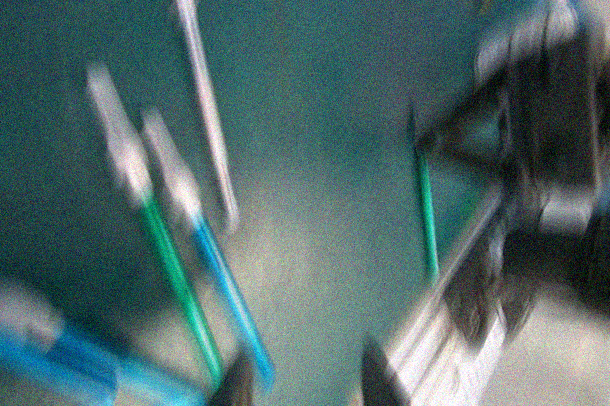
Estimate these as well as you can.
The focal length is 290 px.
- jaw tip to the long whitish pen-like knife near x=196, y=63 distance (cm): 12.5
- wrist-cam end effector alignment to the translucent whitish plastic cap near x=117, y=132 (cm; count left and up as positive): [+7.9, +5.1]
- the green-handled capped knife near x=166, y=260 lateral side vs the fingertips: left
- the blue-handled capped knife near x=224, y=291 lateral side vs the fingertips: left
